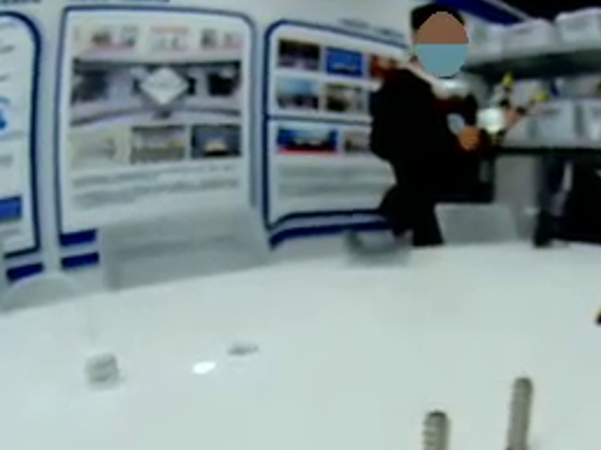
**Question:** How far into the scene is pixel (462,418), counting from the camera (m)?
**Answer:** around 0.4 m

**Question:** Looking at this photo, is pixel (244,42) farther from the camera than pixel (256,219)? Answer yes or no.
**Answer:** yes

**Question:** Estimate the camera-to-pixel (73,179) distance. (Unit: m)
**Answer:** around 2.0 m

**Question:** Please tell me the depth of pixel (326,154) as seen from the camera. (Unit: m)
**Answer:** around 2.7 m

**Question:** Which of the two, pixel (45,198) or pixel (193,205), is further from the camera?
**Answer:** pixel (193,205)

